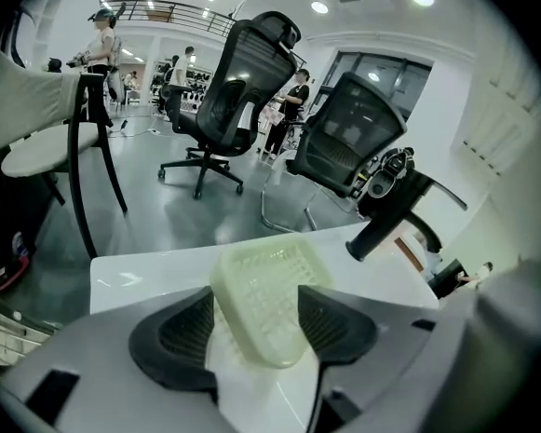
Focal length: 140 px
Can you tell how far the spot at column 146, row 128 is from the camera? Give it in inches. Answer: 57.8 in
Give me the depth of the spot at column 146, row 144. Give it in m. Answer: 1.128 m
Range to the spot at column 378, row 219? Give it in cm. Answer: 20.6 cm
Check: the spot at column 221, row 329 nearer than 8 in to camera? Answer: Yes
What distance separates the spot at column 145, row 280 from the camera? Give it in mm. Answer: 80 mm
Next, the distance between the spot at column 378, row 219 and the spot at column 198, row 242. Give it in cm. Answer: 71.1 cm
